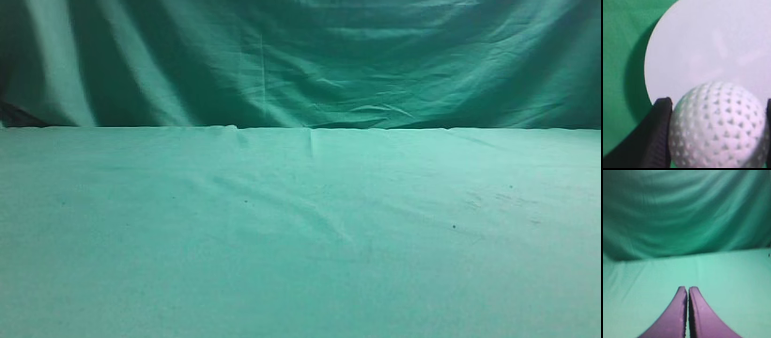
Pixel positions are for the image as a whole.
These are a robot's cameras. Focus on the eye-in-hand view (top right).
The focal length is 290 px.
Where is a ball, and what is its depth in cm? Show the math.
Location: (719, 141)
Opposite edges: (669, 135), (768, 135)
Size in the image = 768 - 669 = 99 px
Real size: about 3.5 cm
Distance from the camera = focal length * real size / size in the image = 290 * 3.5 / 99 = 10.3 cm
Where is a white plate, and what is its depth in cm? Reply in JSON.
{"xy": [728, 46], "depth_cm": 21.7}
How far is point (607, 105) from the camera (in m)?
0.23
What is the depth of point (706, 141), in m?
0.10
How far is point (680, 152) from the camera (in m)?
0.10
